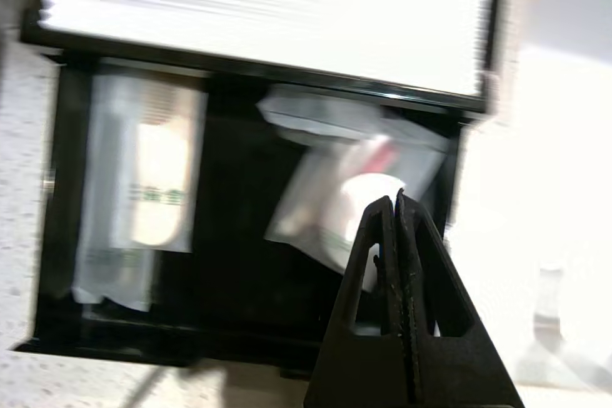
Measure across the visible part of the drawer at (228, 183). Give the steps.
Real size ≈ 15.5 cm
Edge pixels: (191, 363), (254, 62)
Size in pixels = √((254 - 191)² + (363 - 62)²) = 308 px
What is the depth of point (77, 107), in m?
0.212
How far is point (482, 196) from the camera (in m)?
0.376
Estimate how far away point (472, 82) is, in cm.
17.5
